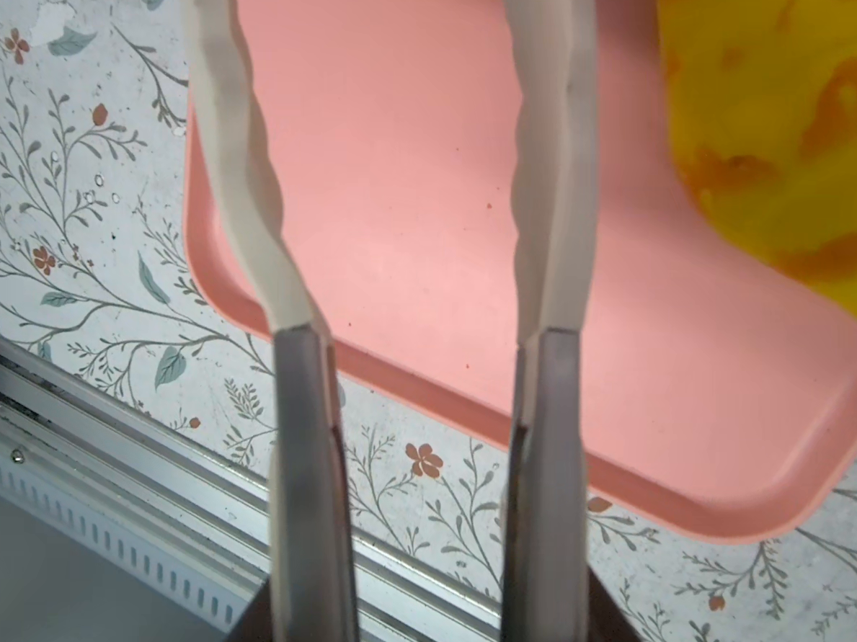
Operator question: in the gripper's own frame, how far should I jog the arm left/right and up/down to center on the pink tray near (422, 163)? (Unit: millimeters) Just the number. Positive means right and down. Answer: [-2, -43]
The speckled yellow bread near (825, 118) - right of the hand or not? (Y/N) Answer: Y.
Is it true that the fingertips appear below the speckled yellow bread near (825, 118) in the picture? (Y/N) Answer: Y.
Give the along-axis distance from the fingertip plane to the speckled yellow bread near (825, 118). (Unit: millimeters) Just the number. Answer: 55
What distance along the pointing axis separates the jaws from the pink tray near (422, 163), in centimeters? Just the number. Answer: 12.3
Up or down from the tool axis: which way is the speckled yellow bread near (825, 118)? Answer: up
